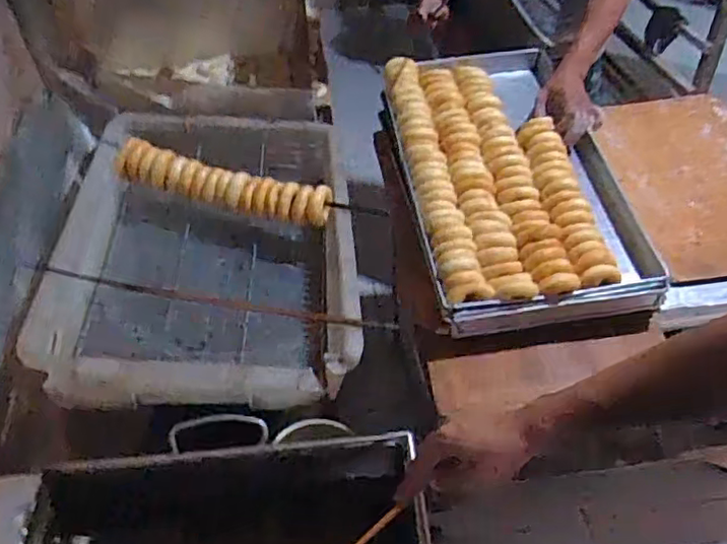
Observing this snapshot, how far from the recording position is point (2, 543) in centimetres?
73.4

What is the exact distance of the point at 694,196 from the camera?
126.9 cm

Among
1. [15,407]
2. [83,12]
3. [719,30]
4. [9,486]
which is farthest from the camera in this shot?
[719,30]

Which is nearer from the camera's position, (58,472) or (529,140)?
(58,472)

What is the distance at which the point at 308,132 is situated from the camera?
1346 mm

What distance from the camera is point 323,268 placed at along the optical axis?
3.978 feet

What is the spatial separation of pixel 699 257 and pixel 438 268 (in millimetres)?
530

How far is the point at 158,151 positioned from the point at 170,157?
0.086ft

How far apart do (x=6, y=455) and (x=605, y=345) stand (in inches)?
39.32

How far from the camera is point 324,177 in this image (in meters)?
1.452

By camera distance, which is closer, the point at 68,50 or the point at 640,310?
the point at 640,310

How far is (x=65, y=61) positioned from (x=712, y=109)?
1444 millimetres

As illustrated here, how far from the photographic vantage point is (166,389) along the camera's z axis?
0.919 metres

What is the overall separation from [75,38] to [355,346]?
2.812 ft

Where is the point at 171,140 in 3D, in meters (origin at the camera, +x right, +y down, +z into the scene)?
(-0.409, -0.280, 1.340)

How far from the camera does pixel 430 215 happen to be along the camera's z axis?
1.090 m

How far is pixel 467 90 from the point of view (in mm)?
1309

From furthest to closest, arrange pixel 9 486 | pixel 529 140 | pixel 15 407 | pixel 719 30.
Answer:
pixel 719 30 > pixel 529 140 > pixel 15 407 > pixel 9 486

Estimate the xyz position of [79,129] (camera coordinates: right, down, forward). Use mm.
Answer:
(-588, -295, 1305)

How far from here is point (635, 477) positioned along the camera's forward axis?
1643 mm

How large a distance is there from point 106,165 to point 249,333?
1.651 ft

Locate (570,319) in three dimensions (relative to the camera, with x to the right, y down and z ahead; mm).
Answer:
(339, 77, 1034)

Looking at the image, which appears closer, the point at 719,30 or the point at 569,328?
the point at 569,328
